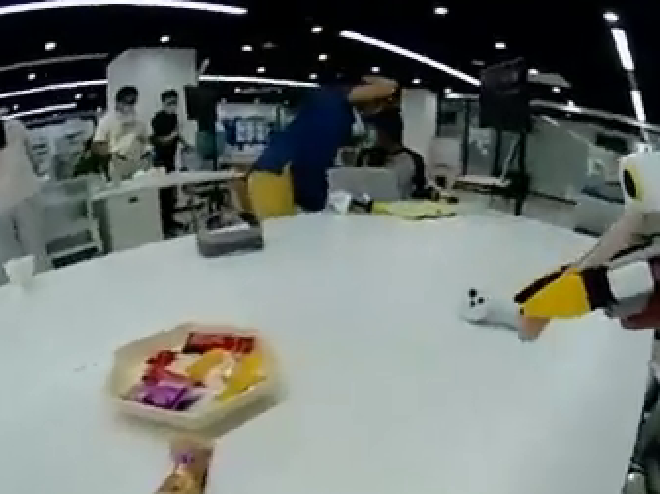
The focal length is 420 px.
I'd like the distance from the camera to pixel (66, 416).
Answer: 37.5 cm
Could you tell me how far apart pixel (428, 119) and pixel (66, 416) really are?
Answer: 611.1 cm
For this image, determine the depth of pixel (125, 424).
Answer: 37.5 cm
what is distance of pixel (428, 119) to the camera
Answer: 584.7 cm
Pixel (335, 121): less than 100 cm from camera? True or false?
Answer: False
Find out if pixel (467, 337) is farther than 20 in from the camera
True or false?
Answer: True
